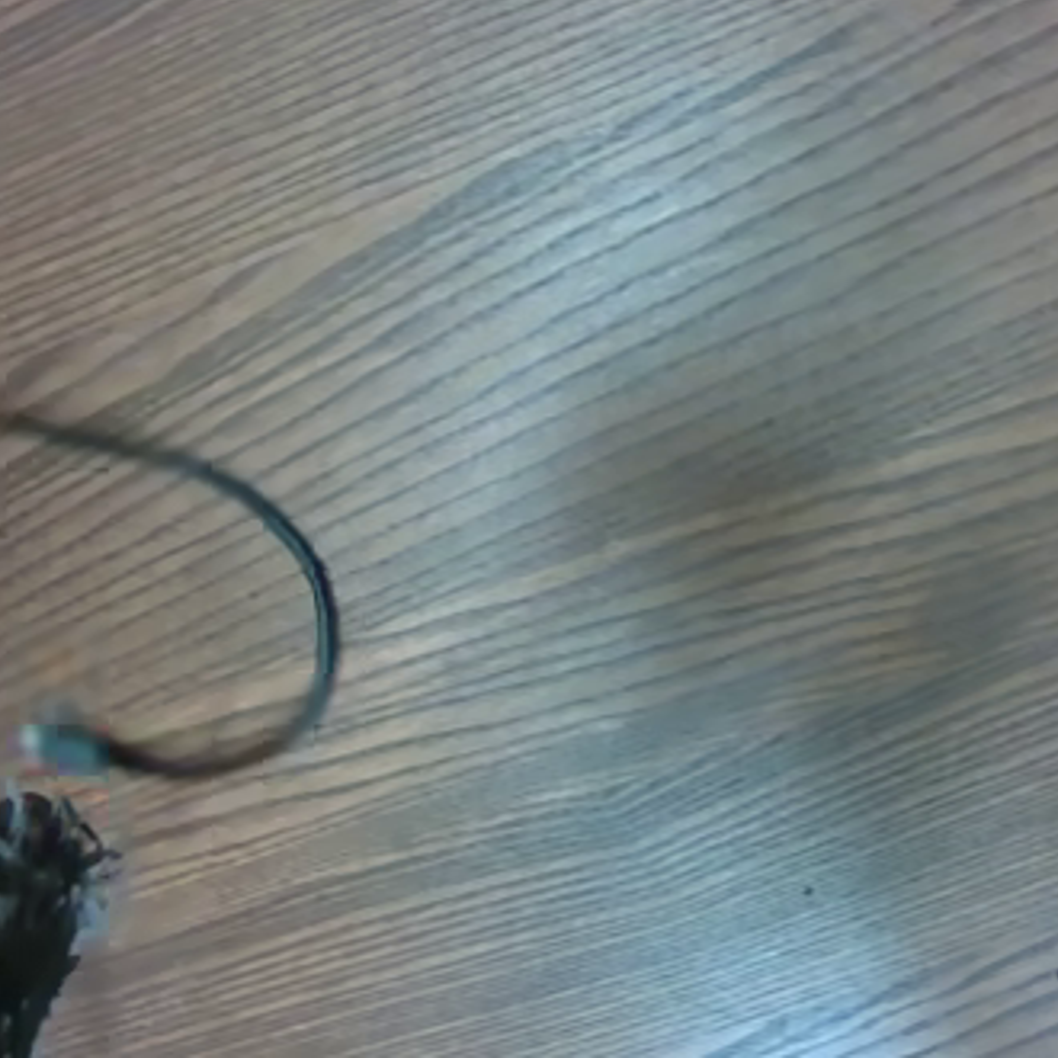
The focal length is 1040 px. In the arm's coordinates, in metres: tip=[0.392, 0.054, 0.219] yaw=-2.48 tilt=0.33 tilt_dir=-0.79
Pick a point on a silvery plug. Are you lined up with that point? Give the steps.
Silvery plug: pixel (62, 745)
Spot straight below the gripper: (649, 517)
Offset right in the image ≈ -0.193 m
Offset up in the image ≈ -0.078 m
Image right, in the arm's axes = (cos(yaw), sin(yaw)) = (cos(-2.48), sin(-2.48)) = (-0.789, -0.614)
Image up, in the arm's axes = (-sin(yaw), cos(yaw)) = (0.614, -0.789)
Move = offset right * image right + offset up * image up = -0.193 * (-0.789, -0.614) + (-0.078) * (0.614, -0.789) = (0.104, 0.180) m
Goal = tip + move = (0.392, 0.054) + (0.104, 0.180) = (0.496, 0.234) m
Length of the move = sqrt(0.104^2 + 0.180^2) = 0.208 m
Lined up (within 0.02 m)? 0.208 >= 0.02, so no
